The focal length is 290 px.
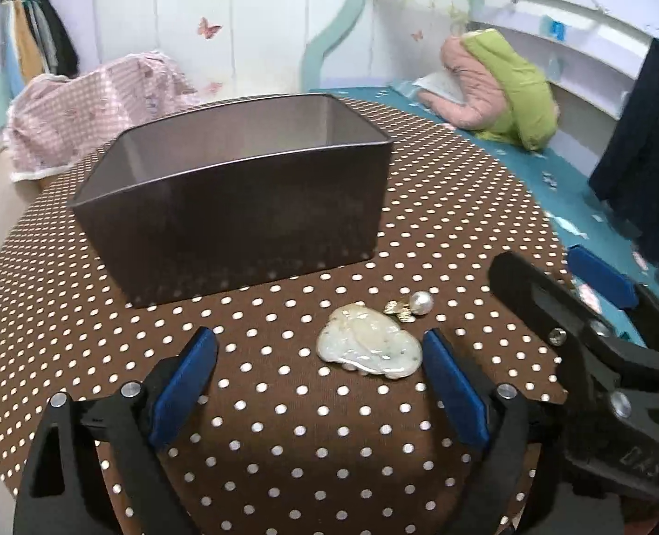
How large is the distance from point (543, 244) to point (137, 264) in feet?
0.824

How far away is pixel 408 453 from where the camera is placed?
87 mm

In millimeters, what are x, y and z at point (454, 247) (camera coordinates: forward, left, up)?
(163, -76, 12)

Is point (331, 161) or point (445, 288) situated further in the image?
point (445, 288)

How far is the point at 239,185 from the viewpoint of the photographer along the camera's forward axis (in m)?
0.097

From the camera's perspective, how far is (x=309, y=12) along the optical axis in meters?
1.038

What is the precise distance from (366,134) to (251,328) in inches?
4.23

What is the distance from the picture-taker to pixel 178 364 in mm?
82

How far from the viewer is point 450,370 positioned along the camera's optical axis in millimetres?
84

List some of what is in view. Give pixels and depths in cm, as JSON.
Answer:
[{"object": "pearl earring", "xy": [414, 306], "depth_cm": 12.7}, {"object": "tin", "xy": [244, 220], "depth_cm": 10.8}, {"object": "table", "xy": [272, 467], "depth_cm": 8.3}, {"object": "jade pendant", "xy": [370, 348], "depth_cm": 10.8}]

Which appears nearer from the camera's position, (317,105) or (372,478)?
(372,478)

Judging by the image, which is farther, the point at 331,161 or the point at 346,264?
the point at 346,264

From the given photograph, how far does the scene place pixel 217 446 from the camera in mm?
86

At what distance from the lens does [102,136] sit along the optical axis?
23.65 inches

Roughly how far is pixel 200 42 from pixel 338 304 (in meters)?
1.561

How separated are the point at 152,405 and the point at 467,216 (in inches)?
8.13

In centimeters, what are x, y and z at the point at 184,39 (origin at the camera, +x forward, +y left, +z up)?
(94.1, 71.2, 112.9)

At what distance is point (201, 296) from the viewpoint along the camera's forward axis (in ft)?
0.434
